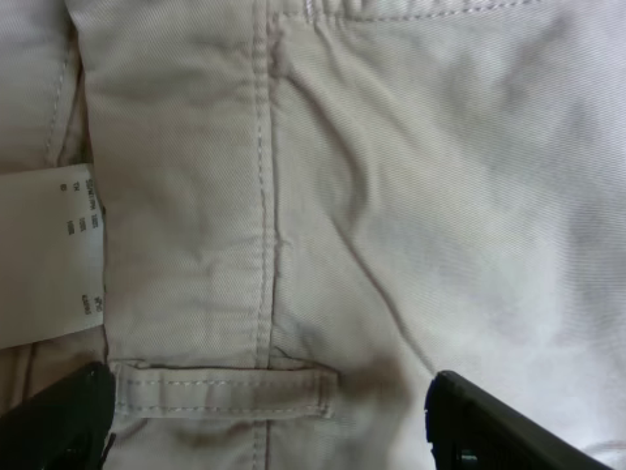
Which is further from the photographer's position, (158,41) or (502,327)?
(502,327)

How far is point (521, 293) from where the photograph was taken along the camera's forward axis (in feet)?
0.392

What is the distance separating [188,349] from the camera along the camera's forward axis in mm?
97

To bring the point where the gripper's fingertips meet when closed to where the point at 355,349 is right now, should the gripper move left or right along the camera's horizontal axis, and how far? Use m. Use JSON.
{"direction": "right", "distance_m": 0.020}

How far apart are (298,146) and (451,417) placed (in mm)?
69

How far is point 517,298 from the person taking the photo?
119mm

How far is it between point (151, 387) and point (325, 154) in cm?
6.9

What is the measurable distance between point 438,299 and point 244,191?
0.057 metres

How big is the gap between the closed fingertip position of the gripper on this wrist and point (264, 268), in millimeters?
27

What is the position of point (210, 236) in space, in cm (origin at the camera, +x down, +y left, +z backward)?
(0.0, 2.4, -9.8)

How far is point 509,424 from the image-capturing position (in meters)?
0.070

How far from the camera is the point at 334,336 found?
0.350 feet

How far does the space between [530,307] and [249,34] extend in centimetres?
10.2

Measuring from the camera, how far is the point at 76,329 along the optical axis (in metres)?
0.094

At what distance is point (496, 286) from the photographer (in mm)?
117

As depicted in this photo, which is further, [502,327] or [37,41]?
[502,327]

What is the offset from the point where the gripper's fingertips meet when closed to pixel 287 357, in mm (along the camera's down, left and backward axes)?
(-4, -3, -10)

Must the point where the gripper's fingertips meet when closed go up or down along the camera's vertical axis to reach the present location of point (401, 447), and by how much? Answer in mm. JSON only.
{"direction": "down", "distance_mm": 20}

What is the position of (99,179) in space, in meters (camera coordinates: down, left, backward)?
(-0.013, 0.051, -0.097)

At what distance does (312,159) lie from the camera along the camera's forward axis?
0.350ft

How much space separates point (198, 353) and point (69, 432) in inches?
1.26

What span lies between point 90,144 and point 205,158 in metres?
0.028

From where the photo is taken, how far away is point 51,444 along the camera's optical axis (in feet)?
0.217

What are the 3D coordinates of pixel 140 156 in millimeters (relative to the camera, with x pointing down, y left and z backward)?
(-19, 41, -96)
